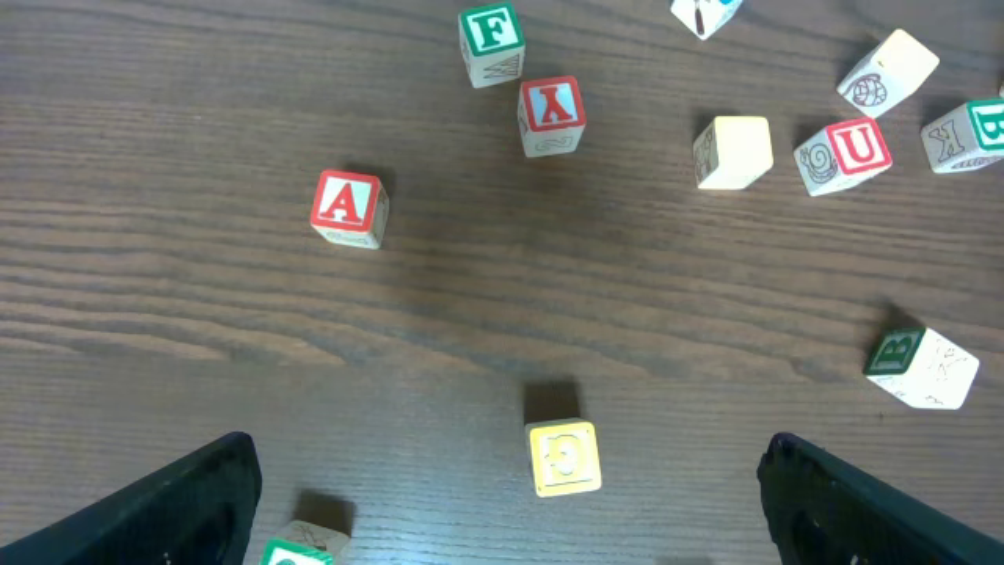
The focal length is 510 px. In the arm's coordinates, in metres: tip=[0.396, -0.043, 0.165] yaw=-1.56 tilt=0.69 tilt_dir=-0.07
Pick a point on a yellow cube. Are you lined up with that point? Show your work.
Yellow cube: at (563, 457)
Where the gripper would land if it went straight down: (480, 425)
Error right in the picture: about 0.038 m
Error up in the picture: about -0.012 m
Picture right, in the arm's axes = (cos(yaw), sin(yaw)) = (cos(-1.56), sin(-1.56)) = (0.011, -1.000)
Picture up, in the arm's axes = (-sin(yaw), cos(yaw)) = (1.000, 0.011)
Move = error right * picture right + error up * picture up = 0.038 * (0.011, -1.000) + (-0.012) * (1.000, 0.011) = (-0.012, -0.038) m
Goal = tip + move = (0.396, -0.043) + (-0.012, -0.038) = (0.384, -0.081) m
Length of the move = sqrt((-0.012)^2 + (-0.038)^2) = 0.040 m
Lined up (within 0.02 m)? 0.040 >= 0.02, so no
